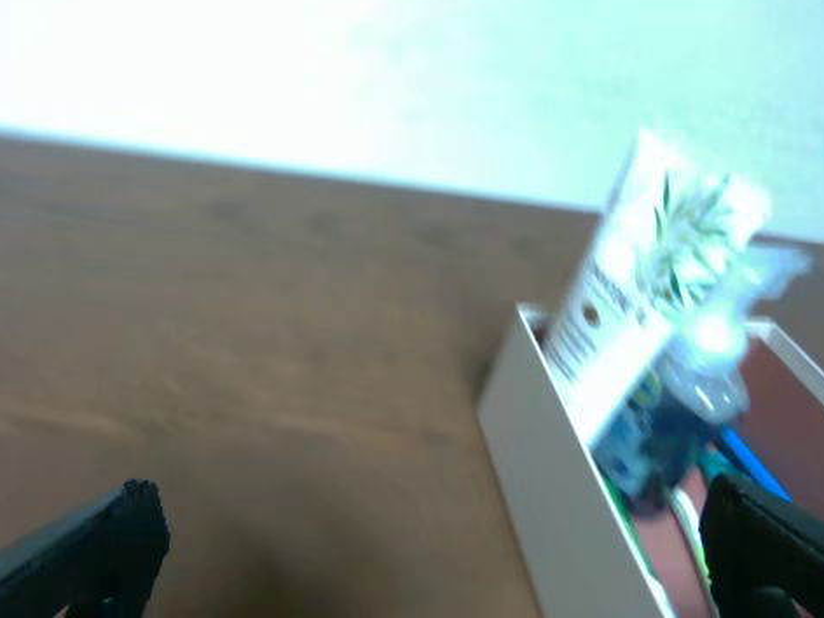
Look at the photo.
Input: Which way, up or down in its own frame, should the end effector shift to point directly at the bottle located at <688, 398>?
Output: down
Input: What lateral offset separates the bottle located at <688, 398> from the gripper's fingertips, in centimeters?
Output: 13.9 to the right
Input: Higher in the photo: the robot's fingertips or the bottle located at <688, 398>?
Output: the bottle located at <688, 398>
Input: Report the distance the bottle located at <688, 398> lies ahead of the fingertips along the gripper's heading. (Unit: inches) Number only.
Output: 6.7
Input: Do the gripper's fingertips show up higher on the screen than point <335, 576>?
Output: yes
